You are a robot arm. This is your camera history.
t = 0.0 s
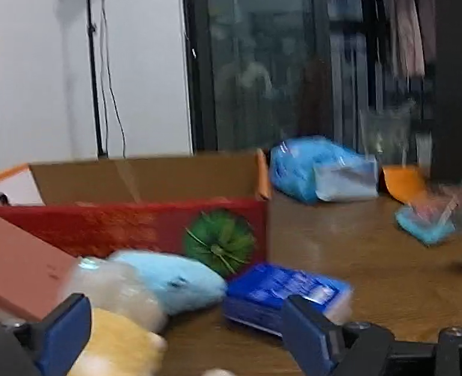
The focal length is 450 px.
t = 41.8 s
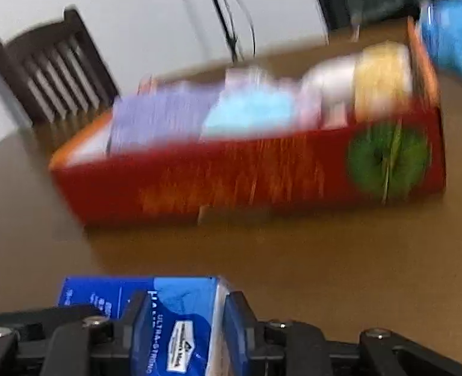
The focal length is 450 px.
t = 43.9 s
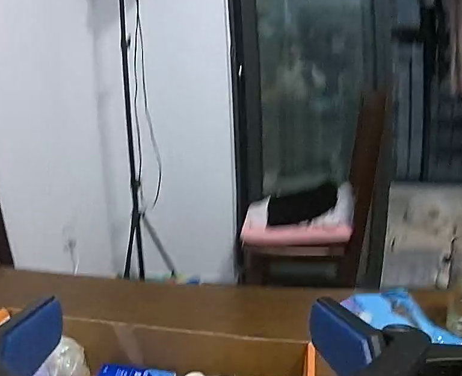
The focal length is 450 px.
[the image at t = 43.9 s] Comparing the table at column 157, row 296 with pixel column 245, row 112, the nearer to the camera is the table at column 157, row 296.
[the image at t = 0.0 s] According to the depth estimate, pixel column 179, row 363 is 0.25 metres from the camera.
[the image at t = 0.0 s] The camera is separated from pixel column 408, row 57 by 2.86 metres.
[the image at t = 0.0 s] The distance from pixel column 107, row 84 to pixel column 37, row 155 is 0.46 metres.
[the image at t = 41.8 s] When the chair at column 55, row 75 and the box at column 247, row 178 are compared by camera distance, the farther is the chair.
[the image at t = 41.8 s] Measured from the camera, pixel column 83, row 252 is 0.37 metres away.
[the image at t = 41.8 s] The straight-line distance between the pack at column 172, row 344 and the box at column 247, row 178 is 0.19 metres.
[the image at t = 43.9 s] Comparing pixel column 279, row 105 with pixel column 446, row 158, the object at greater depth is pixel column 446, row 158.
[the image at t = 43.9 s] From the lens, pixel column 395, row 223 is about 2.71 metres away.
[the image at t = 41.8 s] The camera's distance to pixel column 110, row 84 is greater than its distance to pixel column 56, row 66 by 0.18 metres.
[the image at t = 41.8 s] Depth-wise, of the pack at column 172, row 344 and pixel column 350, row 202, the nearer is the pack at column 172, row 344.
